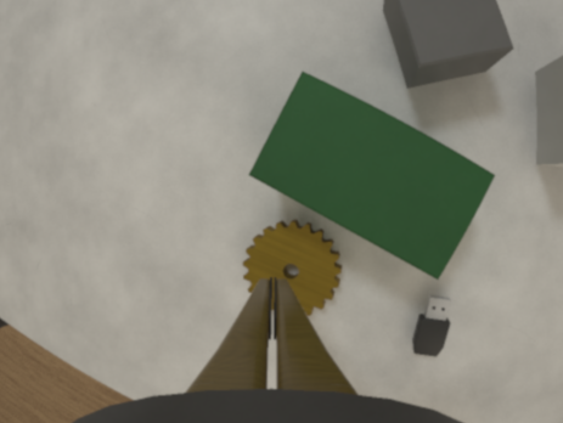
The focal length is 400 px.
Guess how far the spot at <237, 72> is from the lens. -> 211 mm.
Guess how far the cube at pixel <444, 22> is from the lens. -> 145 mm.
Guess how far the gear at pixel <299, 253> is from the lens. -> 205 mm.
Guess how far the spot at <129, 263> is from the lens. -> 237 mm.
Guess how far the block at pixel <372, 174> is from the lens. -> 147 mm.
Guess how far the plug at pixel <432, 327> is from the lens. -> 196 mm.
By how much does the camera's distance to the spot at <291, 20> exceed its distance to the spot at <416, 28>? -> 55 mm.
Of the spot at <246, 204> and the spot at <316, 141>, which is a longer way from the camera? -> The spot at <246, 204>.
